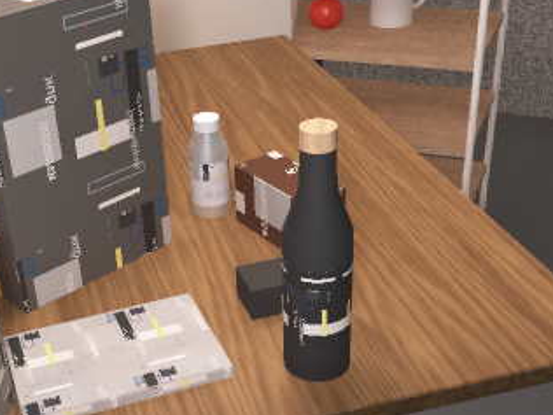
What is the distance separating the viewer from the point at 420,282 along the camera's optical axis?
3.095 feet

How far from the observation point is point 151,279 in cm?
95.9

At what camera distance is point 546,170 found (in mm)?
2801

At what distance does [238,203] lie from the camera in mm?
1052

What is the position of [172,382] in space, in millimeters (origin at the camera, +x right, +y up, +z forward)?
(-91, -154, 788)

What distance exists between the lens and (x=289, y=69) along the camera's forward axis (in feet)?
4.971

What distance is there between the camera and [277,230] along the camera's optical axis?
3.284 feet

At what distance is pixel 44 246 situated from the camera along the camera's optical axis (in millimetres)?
896

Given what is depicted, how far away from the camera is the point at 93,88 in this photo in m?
0.881

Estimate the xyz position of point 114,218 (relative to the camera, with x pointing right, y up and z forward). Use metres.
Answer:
(-0.171, -0.011, 0.952)

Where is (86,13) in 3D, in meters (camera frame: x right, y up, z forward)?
(-0.176, 0.180, 0.850)

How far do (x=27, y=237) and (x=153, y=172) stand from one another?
162 millimetres

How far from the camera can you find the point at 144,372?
80.0 centimetres
